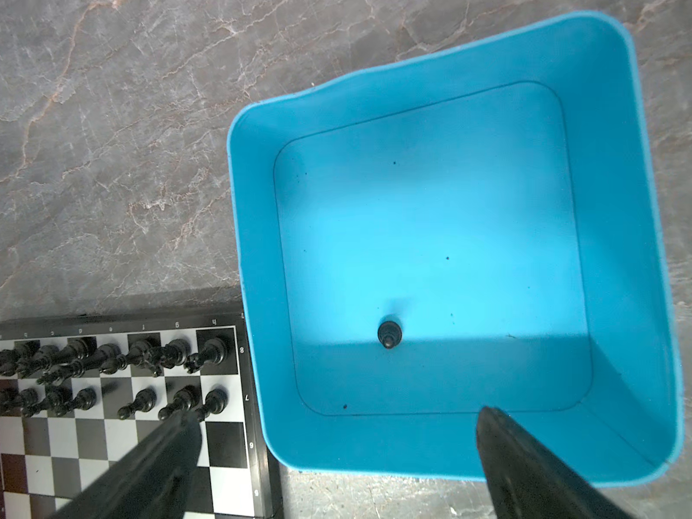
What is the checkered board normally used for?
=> Playing chess
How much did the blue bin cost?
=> Can't tell from the photo
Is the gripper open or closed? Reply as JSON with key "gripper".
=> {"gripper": "open"}
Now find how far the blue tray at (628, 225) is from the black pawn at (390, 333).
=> 12 centimeters
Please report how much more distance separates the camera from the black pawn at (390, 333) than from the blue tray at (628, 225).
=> 5 centimeters
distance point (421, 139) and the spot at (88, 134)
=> 28 centimeters
